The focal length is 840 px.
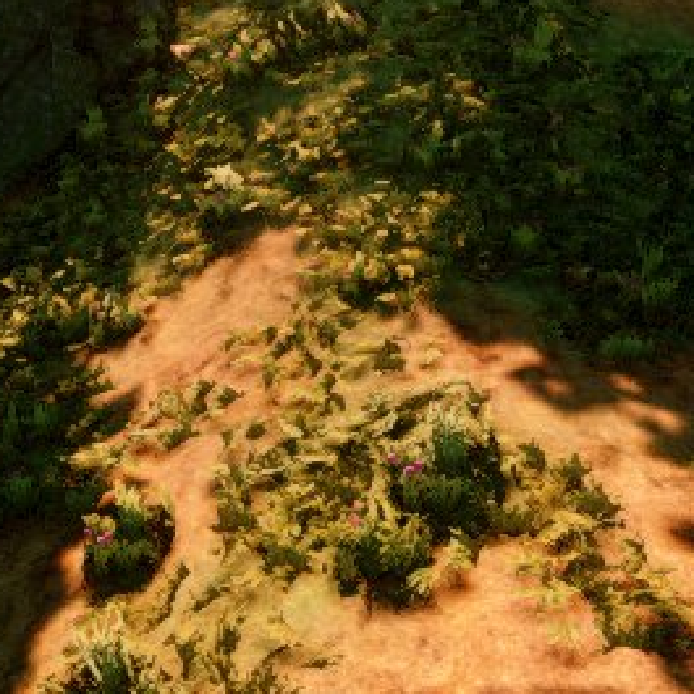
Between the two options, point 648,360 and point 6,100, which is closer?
point 648,360

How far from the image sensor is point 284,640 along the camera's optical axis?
4242mm

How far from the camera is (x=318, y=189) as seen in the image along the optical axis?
841cm

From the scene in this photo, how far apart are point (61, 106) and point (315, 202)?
4.25m

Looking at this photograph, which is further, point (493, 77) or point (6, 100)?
point (6, 100)

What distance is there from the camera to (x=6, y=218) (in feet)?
32.8

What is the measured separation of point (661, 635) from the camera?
13.2 ft

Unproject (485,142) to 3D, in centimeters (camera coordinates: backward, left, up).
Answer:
(-858, -142, 216)

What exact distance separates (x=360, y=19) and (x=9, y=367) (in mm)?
5735

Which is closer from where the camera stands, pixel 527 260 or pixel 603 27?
pixel 527 260

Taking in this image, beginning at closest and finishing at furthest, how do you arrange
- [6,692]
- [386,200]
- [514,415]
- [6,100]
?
[6,692]
[514,415]
[386,200]
[6,100]

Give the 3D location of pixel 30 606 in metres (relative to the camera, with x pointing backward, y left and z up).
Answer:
(-5.04, 1.87, -1.47)

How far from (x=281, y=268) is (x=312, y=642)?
4153 mm

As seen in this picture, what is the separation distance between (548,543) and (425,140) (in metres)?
4.86

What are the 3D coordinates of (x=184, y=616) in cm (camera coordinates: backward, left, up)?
(-462, 88, -139)

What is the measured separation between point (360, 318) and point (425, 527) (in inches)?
96.2

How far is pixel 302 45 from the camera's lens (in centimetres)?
991

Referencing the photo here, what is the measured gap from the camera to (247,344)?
702 cm

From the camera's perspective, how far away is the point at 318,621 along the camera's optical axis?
14.4ft

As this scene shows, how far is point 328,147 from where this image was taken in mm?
8635

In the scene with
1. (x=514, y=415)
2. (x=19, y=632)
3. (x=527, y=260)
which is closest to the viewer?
(x=19, y=632)

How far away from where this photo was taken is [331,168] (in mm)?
8537

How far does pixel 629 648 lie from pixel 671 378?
273 centimetres
